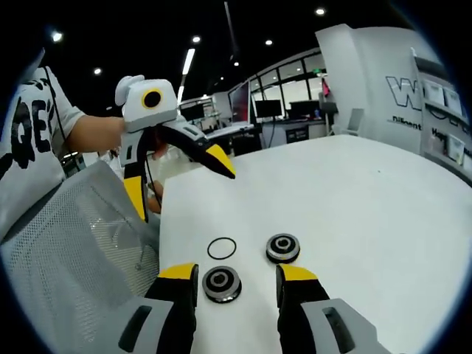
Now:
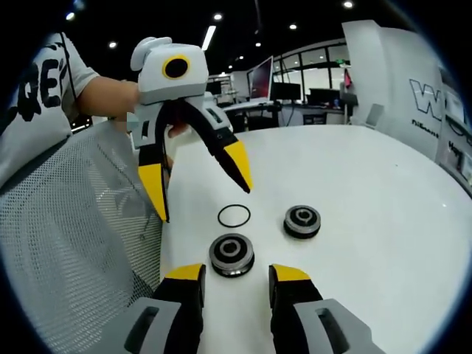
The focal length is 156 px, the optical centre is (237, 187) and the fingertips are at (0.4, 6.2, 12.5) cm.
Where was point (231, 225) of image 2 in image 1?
[219, 257]
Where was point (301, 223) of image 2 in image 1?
[280, 251]
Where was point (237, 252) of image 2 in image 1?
[226, 282]
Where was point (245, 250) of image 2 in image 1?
[232, 280]
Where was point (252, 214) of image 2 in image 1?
[237, 246]
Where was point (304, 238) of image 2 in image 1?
[286, 263]
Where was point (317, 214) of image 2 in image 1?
[295, 240]
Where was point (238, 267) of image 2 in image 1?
[228, 294]
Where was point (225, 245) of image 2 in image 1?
[214, 277]
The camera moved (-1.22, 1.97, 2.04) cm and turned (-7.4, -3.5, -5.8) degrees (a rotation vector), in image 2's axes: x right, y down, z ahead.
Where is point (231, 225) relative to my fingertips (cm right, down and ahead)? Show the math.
Match in image 1: (219, 257)
Lens distortion: small
Corrected for the turn = (219, 257) rotated by (7.4, 3.5, 5.8) degrees = (224, 232)
Disparity in x = 224 - 231 = -7 px, too small to triangulate
Depth by eye ≈ 18.8 cm
Right of the camera = (x - centre x) · depth / focal length = (231 - 237) · 18.8 / 156 = -0.7 cm
Down from the camera = (y - centre y) · depth / focal length = (225 - 187) · 18.8 / 156 = 4.6 cm
Offset = (right, down, depth) - fingertips = (-0.7, 4.6, 18.8) - (0.4, 6.2, 12.5) = (-1.1, -1.6, 6.3) cm
Is that point where the fingertips would close? no
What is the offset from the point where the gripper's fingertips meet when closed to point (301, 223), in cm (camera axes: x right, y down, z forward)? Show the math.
Match in image 1: (280, 251)
Lens distortion: too large to triangulate
Depth by eye ≈ 15.2 cm
Right of the camera ≈ 6.7 cm
Down from the camera ≈ 3.7 cm
Offset = (right, down, depth) - fingertips = (6.7, 3.7, 15.2) - (0.4, 6.2, 12.5) = (6.3, -2.5, 2.7) cm
Is that point where the fingertips would close? no
